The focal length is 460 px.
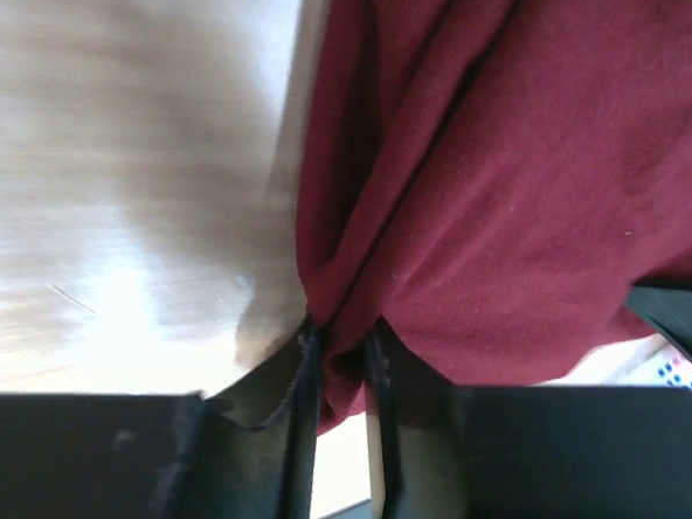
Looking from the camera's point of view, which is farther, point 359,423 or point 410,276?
point 359,423

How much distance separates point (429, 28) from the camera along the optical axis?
0.092m

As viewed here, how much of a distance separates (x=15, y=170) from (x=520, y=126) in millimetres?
109

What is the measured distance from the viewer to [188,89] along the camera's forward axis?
0.082m

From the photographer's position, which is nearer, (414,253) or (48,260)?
(48,260)

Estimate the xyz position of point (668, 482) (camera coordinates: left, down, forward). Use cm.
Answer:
(-2.2, 1.5, 3.0)

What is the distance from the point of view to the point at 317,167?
0.345ft

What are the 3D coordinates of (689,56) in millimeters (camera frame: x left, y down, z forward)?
(-98, -58, 127)

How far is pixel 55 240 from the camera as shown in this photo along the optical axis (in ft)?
0.303

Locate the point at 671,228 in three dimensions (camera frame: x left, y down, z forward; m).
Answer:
(-0.146, -0.014, 0.201)

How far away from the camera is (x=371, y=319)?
12.9 centimetres

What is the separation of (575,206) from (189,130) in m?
0.130

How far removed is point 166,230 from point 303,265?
3.7cm

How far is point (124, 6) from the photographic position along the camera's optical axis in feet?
0.227

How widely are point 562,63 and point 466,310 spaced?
92 millimetres

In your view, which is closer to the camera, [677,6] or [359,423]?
[677,6]

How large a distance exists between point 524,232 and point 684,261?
0.135 metres

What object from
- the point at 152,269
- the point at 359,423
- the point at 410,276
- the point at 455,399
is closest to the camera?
the point at 455,399

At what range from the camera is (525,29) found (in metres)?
0.097

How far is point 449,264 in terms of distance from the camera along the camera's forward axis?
0.463ft

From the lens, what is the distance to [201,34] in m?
0.077

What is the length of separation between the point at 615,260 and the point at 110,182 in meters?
0.199

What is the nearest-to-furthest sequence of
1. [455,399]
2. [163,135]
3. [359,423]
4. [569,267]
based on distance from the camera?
[455,399] < [163,135] < [569,267] < [359,423]
